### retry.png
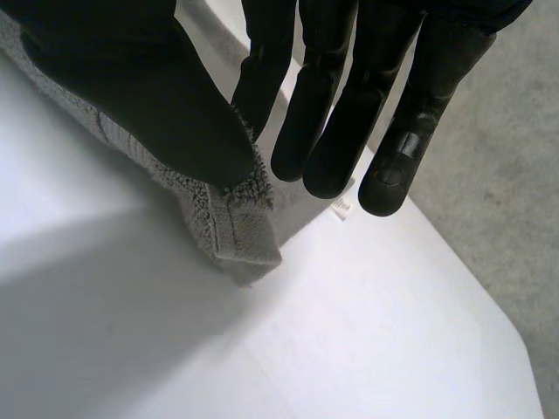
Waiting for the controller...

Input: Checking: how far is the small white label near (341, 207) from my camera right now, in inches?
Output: 15.5 in
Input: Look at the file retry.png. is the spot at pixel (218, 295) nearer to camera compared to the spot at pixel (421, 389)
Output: yes
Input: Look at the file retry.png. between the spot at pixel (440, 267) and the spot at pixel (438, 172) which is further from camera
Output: the spot at pixel (438, 172)
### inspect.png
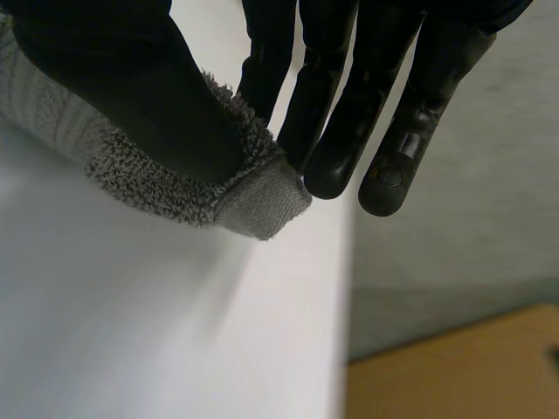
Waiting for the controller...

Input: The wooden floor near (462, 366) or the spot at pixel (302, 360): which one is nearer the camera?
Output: the spot at pixel (302, 360)
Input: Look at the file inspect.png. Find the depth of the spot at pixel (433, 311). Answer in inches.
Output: 34.7 in
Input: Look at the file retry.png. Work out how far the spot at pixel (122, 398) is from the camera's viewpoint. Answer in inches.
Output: 5.4 in
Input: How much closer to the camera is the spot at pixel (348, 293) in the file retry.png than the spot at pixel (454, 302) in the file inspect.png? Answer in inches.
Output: 21.8 in
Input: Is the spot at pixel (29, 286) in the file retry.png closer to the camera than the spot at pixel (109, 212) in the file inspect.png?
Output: yes
